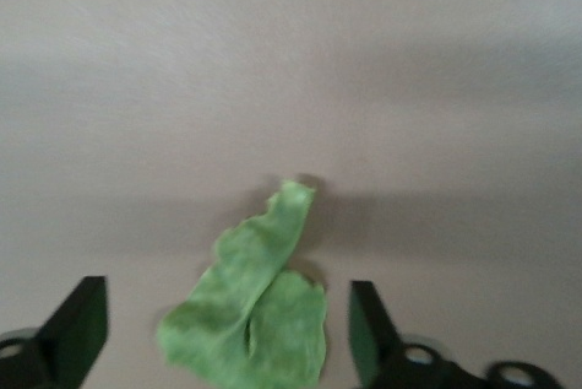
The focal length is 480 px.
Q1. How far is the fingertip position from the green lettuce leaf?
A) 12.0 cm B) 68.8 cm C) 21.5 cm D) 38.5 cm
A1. A

